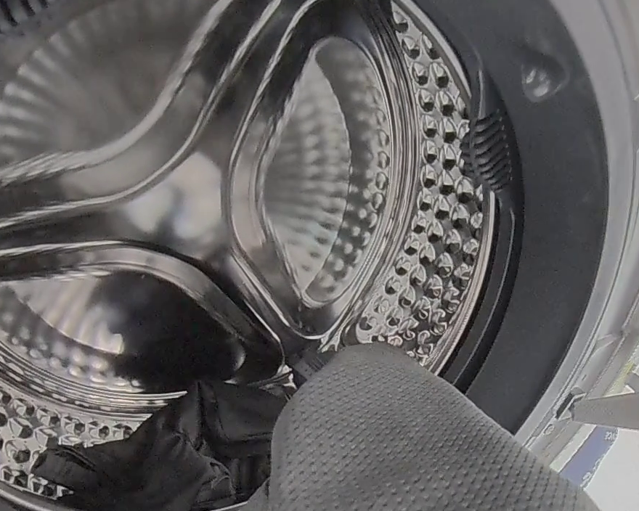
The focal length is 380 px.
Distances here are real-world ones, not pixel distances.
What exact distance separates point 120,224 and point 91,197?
34 mm

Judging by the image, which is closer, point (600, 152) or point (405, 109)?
point (600, 152)

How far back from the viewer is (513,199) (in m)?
0.168

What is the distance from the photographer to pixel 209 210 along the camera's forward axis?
0.346 m

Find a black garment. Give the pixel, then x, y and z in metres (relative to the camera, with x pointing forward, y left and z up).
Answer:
(168, 460), at (0.237, 0.114, -0.141)

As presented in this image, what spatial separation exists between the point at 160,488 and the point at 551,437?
0.900ft

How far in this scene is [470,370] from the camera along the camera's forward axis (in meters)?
0.217

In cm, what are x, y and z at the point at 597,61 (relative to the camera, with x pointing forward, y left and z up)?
(8.3, -7.0, 5.7)

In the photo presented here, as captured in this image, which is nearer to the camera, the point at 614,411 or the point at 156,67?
the point at 614,411

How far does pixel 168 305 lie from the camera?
1.213 ft

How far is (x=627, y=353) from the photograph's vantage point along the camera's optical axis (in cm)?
19.3

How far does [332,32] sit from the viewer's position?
1.172 ft

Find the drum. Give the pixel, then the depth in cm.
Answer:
(147,163), 30.8 cm

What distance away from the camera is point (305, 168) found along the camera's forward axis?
39.3cm

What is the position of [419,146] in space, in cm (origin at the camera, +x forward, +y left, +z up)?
(40.9, -10.5, 12.1)

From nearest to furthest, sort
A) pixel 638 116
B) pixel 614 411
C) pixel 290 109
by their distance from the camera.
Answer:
1. pixel 638 116
2. pixel 614 411
3. pixel 290 109

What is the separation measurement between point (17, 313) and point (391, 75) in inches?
17.22

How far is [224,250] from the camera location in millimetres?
370

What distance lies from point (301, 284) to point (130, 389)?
22.8 cm
